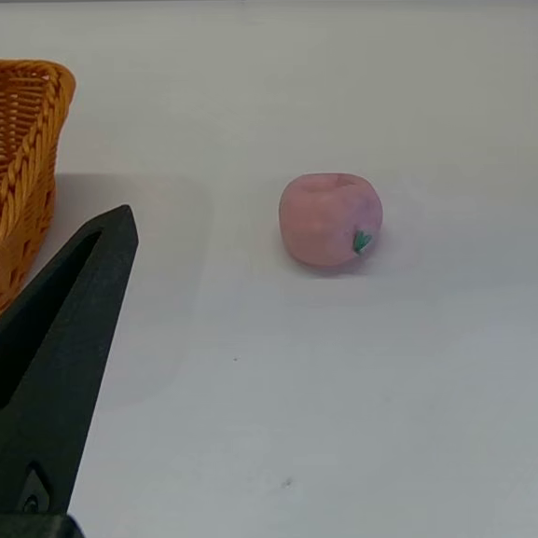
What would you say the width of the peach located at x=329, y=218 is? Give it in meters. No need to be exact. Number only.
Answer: 0.06
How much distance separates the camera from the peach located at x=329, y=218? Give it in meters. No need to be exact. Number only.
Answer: 0.36
